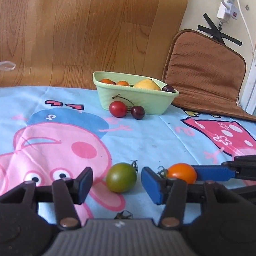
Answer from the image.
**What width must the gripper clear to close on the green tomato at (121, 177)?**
~2.8 cm.

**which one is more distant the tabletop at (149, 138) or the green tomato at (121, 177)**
The tabletop.

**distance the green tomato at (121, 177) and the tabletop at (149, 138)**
~11.8 cm.

